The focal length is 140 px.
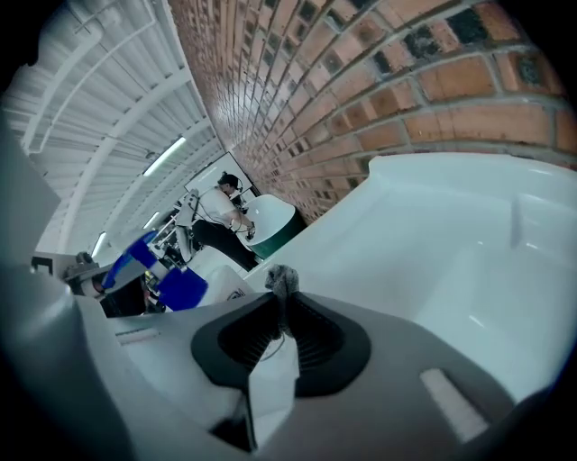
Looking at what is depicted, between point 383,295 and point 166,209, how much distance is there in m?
5.347

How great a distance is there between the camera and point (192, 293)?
0.072 m

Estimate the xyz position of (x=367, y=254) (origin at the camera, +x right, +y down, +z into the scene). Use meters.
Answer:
(0.112, 0.038, 0.170)

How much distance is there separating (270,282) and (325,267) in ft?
0.342

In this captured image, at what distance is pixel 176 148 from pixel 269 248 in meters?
3.620

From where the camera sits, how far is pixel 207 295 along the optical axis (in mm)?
76

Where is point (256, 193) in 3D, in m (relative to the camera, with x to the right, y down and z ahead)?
(-0.670, -0.766, 3.025)

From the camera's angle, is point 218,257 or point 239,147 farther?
point 218,257

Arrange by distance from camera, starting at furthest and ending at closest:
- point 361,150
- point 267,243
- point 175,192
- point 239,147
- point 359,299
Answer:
point 175,192 > point 239,147 > point 267,243 > point 361,150 > point 359,299

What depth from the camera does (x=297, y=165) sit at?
0.633 metres

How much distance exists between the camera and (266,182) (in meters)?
1.586

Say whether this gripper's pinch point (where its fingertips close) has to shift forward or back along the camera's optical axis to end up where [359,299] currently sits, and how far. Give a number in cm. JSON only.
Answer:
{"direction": "forward", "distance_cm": 2.7}

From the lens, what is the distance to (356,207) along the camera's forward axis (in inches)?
9.38

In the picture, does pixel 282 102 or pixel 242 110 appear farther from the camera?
pixel 242 110

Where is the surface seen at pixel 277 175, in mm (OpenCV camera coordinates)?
(-68, -408, 1039)

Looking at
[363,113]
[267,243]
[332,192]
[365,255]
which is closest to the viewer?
[365,255]

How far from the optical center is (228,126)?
1.249 metres

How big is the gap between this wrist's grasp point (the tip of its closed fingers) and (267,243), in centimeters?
97.8

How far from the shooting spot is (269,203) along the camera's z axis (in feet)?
5.581

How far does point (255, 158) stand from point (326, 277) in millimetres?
1356

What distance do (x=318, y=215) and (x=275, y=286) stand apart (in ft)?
2.631

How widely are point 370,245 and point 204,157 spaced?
4465 millimetres

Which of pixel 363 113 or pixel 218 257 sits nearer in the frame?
pixel 363 113

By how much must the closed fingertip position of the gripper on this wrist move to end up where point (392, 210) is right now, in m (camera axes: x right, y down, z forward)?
(0.181, -0.080, 0.082)

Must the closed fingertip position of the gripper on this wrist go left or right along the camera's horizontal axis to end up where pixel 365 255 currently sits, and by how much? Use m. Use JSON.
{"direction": "right", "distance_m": 0.117}

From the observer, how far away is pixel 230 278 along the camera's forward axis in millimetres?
96

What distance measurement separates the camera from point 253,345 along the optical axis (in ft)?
0.223
